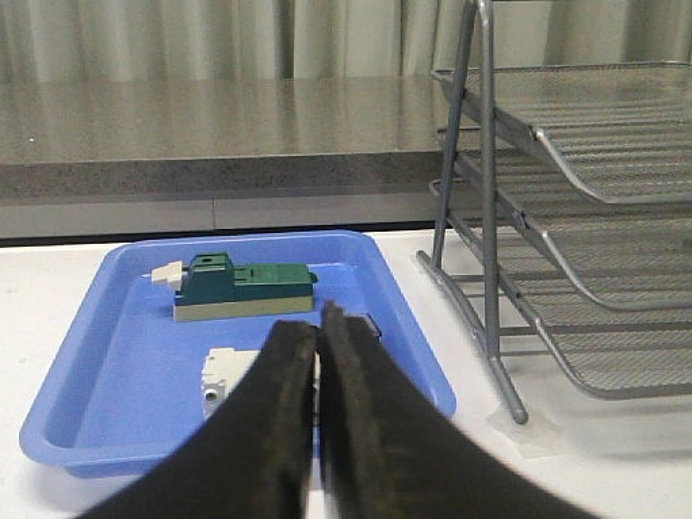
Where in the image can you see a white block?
[232, 373]

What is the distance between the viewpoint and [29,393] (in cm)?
48.1

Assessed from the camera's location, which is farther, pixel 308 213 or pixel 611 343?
pixel 308 213

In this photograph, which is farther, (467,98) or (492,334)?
(467,98)

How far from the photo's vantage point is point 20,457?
1.380ft

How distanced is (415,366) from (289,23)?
37.70 inches

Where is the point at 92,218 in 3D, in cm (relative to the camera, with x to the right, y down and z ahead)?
(-28.4, -4.5, 73.4)

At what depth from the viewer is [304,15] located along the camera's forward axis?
1224mm

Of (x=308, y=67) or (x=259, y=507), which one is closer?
(x=259, y=507)

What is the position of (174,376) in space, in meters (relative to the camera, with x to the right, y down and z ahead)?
(-0.128, 0.086, 0.497)

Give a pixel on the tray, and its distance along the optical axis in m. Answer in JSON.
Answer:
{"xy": [127, 359], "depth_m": 0.516}

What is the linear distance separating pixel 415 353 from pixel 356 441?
1.314 feet

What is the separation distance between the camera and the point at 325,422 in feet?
0.365

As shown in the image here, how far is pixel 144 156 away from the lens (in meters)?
0.719

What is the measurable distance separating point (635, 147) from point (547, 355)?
170 mm

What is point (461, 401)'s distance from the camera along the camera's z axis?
47.8cm

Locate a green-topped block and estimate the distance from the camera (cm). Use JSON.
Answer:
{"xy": [244, 287], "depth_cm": 56.9}

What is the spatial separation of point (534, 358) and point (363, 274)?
0.582ft

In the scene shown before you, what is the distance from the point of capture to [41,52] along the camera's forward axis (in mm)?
1202

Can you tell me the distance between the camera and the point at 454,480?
71 millimetres
